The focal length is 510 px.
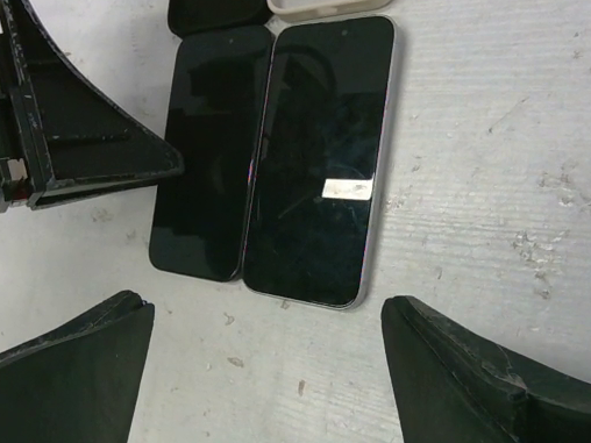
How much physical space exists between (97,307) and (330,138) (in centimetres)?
16.5

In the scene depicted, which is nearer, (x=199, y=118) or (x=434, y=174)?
(x=434, y=174)

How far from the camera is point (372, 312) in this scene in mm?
245

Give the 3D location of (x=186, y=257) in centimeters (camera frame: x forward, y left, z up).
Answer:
(29.7, 6.5, -2.1)

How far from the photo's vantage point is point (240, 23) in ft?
0.994

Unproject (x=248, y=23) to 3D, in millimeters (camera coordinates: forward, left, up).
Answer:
(301, 28, 117)

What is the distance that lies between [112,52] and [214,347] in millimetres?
225

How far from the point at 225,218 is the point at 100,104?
0.292 ft

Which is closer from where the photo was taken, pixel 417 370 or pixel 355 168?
pixel 417 370

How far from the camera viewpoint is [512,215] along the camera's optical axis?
222 mm

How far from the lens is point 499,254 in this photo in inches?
8.75

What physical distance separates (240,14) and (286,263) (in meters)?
0.152

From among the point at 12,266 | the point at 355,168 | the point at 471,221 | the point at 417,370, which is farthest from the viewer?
the point at 12,266

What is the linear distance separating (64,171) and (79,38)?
0.196 m

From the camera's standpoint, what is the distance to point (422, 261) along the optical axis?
23.7cm

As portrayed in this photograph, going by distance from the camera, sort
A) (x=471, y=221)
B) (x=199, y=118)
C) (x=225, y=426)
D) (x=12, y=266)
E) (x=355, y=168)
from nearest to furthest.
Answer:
(x=471, y=221)
(x=355, y=168)
(x=225, y=426)
(x=199, y=118)
(x=12, y=266)

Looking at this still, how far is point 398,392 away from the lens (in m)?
0.134

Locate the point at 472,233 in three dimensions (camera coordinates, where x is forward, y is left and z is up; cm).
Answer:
(22.9, -7.9, -0.5)

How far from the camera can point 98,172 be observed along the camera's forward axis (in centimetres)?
24.8

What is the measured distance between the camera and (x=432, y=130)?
244 mm

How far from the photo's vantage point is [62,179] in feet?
0.765

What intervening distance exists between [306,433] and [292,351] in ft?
0.135

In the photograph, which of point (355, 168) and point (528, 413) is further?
point (355, 168)
